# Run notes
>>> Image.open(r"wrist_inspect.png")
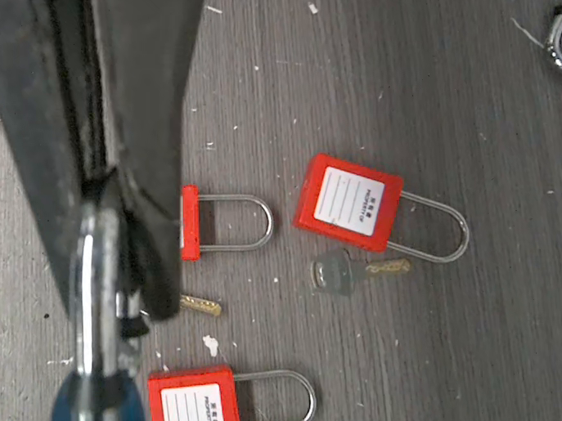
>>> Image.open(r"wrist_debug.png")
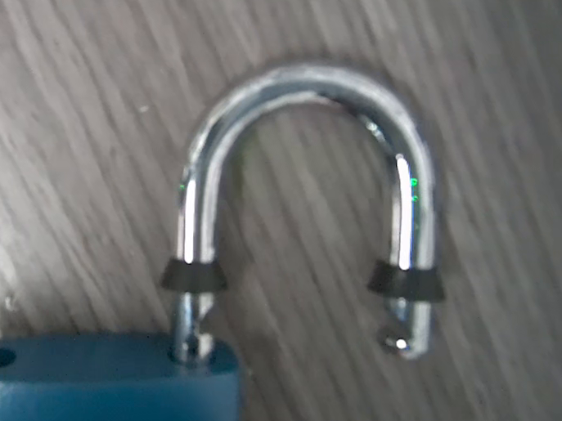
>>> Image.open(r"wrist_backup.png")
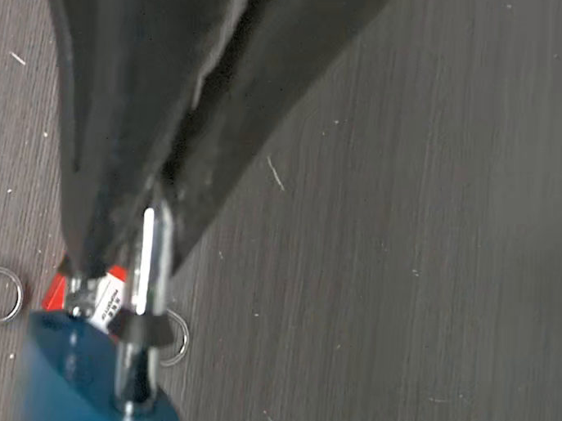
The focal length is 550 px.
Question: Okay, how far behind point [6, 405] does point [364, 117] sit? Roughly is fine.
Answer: 13 cm

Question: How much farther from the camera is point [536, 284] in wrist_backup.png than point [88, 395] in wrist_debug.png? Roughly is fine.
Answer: 42 cm

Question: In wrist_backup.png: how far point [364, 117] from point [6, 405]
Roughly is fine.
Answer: 29 cm

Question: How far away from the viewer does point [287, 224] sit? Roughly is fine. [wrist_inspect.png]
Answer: 33 cm

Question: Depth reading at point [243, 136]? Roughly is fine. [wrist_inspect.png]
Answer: 33 cm

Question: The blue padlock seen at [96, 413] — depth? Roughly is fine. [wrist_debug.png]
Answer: 8 cm

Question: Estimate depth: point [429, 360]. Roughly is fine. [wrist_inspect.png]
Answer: 34 cm

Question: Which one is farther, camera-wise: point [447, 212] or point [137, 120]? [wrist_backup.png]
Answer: Point [447, 212]

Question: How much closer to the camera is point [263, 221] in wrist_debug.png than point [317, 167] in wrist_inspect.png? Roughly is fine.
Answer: 22 cm

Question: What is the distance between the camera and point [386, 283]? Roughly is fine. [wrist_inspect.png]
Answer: 34 cm

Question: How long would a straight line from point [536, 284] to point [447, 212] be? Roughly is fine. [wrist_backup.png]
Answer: 10 cm

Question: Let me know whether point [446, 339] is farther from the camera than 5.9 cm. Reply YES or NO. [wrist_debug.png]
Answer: YES

